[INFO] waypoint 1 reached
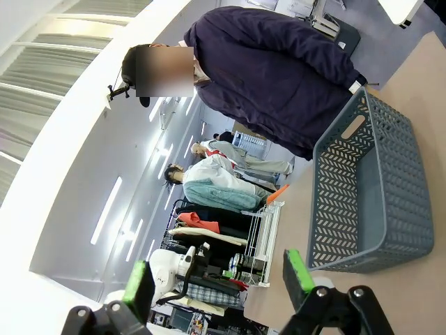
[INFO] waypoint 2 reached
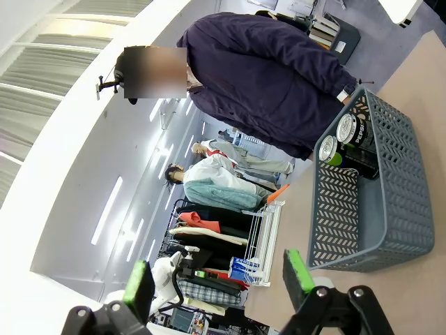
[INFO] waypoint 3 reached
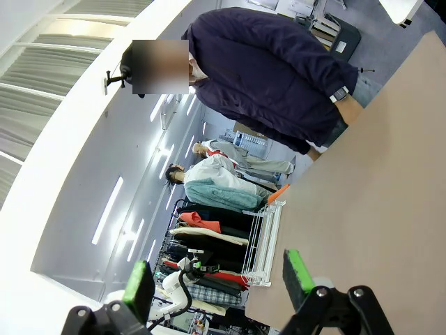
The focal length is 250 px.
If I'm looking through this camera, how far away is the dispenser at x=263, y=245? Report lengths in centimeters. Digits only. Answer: 116.8
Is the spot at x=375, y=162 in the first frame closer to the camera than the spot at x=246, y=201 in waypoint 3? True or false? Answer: true
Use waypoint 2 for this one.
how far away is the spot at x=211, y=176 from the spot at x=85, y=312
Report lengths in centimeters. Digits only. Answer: 204.8
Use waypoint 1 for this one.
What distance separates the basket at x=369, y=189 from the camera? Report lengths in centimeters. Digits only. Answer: 50.8
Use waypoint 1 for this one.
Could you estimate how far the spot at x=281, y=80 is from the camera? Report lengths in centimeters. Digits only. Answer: 69.6
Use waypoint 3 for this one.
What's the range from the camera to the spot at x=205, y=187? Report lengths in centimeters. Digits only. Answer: 212.2
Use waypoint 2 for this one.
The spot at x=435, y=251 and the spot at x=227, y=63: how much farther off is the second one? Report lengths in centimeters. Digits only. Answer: 45.8
